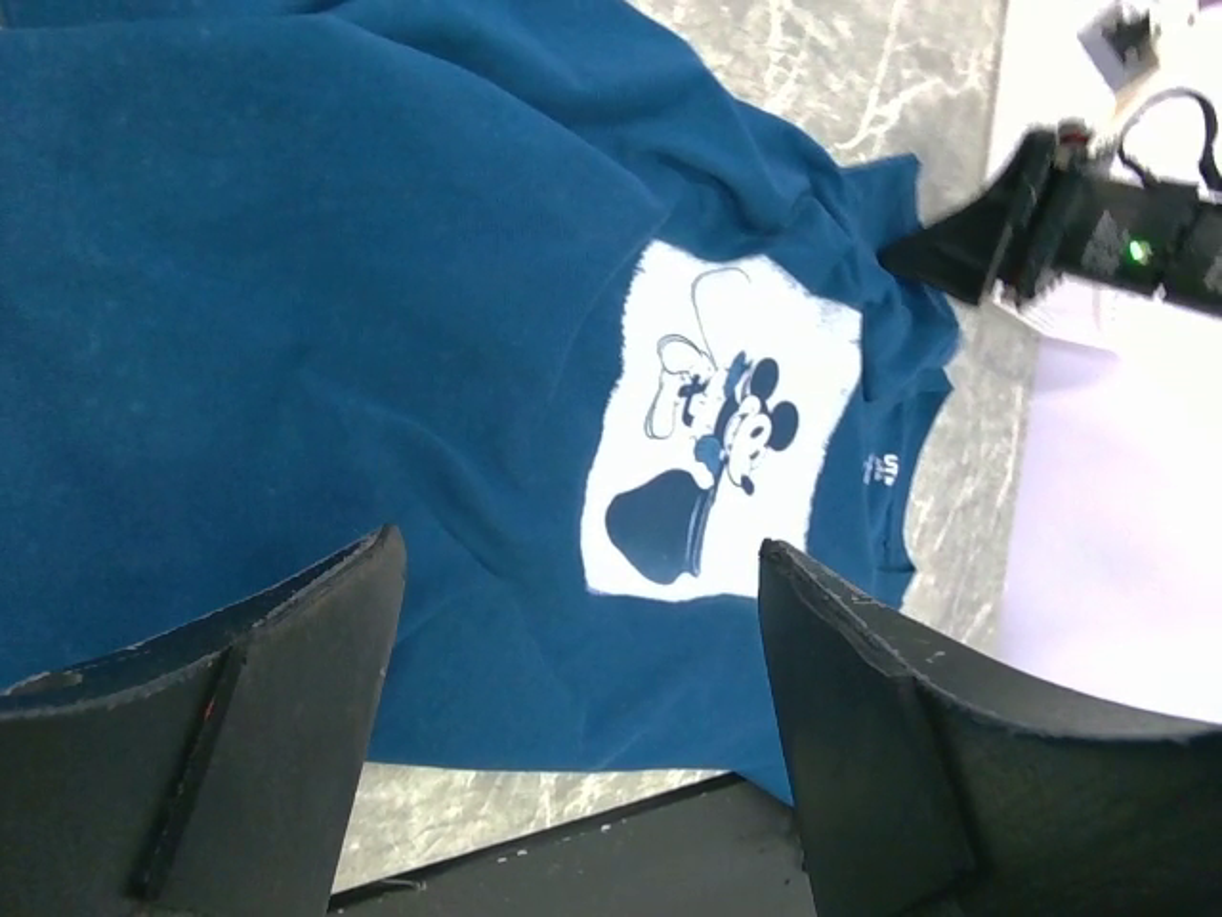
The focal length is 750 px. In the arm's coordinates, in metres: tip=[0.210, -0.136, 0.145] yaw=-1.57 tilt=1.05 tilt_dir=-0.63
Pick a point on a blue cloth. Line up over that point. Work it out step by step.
Blue cloth: at (464, 272)
Going straight down, the gripper lands at: (303, 484)
Gap right in the image ~ 0.061 m
Gap up in the image ~ 0.073 m
Image right, in the arm's axes = (cos(yaw), sin(yaw)) = (cos(-1.57), sin(-1.57)) = (0.001, -1.000)
Image up, in the arm's axes = (-sin(yaw), cos(yaw)) = (1.000, 0.001)
Move = gap right * image right + gap up * image up = 0.061 * (0.001, -1.000) + 0.073 * (1.000, 0.001) = (0.073, -0.061) m
Target = tip + move = (0.210, -0.136) + (0.073, -0.061) = (0.283, -0.197) m
Distance to move = sqrt(0.073**2 + (-0.061)**2) = 0.095 m
Already lined up (within 0.02 m)? 0.095 >= 0.02, so no
